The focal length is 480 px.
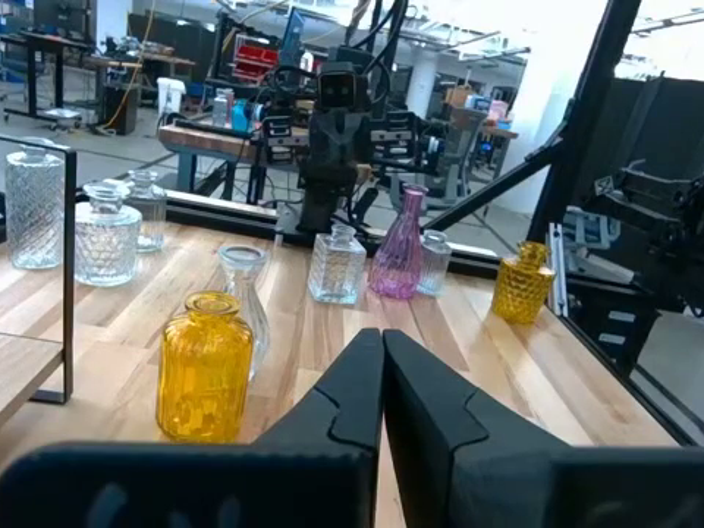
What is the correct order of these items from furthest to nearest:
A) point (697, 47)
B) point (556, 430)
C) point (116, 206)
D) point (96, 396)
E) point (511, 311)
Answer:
point (697, 47), point (511, 311), point (116, 206), point (556, 430), point (96, 396)

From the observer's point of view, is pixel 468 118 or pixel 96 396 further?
pixel 468 118

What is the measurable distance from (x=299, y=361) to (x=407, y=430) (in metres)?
0.374

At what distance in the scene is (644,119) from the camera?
2432 millimetres

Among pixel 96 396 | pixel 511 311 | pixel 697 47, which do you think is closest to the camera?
pixel 96 396

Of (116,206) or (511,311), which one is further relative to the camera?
(511,311)

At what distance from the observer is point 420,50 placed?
4.092 m

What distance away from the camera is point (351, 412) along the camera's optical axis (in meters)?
0.067

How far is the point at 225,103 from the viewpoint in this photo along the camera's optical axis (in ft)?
6.287

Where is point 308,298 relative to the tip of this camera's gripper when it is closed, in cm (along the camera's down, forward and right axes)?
(2.2, 46.8, -6.1)

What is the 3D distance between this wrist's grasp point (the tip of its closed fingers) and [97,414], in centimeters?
30.0

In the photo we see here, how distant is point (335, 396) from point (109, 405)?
329 mm

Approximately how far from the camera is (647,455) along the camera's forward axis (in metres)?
0.036

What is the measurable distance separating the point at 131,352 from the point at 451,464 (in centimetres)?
40.2

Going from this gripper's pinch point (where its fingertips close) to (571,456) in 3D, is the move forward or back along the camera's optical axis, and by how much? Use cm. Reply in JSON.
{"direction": "back", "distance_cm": 7.3}

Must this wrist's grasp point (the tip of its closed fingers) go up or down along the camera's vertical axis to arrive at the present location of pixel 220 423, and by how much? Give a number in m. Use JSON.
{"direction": "down", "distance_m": 0.088}

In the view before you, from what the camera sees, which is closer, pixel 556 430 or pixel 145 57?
pixel 556 430

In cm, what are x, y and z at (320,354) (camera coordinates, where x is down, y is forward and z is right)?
(8.8, 46.3, -3.1)

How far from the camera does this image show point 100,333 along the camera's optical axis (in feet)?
1.378

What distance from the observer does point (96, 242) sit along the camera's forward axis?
47.8 centimetres

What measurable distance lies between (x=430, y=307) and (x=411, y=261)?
0.215 feet

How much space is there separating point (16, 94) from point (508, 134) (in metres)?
4.829

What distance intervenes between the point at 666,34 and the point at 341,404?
5.003 metres

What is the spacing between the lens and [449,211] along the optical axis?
75.0 centimetres

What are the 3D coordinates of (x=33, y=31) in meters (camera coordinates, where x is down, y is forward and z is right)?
(-2.156, 4.324, -2.960)

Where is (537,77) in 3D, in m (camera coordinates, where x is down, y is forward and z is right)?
(-1.610, 4.115, 1.596)

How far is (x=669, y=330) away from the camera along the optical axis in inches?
133.90
